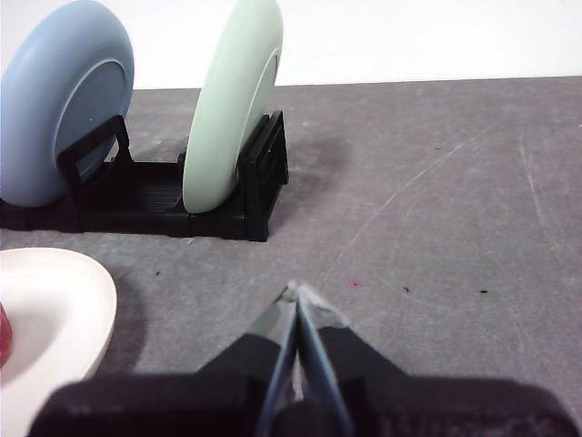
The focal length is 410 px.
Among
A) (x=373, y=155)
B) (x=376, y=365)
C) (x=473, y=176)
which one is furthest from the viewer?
(x=373, y=155)

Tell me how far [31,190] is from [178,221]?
124 mm

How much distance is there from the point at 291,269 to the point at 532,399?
0.911ft

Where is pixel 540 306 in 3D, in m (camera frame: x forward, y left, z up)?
(0.279, -0.164, -0.060)

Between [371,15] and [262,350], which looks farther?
[371,15]

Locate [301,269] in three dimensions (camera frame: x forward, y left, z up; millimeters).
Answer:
(328, -3, -42)

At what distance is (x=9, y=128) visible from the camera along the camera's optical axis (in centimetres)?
29.7

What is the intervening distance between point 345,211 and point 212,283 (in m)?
0.146

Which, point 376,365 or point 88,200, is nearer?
point 376,365

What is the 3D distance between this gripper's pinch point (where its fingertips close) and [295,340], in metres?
0.021

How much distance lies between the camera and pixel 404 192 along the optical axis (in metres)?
0.416

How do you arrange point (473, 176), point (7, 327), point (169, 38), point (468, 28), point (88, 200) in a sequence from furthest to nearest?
point (169, 38)
point (468, 28)
point (473, 176)
point (88, 200)
point (7, 327)

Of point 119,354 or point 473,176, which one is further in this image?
point 473,176

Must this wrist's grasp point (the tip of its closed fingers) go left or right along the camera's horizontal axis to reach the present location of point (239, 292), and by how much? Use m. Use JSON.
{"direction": "left", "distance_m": 0.044}

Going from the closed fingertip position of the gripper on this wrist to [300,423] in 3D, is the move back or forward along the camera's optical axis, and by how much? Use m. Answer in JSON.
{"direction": "back", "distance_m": 0.039}

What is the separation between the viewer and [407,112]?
60.4 cm

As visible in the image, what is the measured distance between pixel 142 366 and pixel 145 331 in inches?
1.16

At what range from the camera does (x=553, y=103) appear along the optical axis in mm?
591

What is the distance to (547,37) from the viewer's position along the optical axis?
26.25 inches

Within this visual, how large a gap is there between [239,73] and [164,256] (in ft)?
0.559

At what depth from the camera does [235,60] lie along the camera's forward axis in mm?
274

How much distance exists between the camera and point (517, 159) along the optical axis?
456mm

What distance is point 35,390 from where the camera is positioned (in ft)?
0.806

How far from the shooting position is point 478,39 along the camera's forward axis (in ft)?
2.249

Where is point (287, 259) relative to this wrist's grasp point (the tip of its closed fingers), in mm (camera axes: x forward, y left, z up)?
(206, 9, -10)

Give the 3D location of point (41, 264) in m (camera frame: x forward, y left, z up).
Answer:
(0.322, 0.201, -0.037)
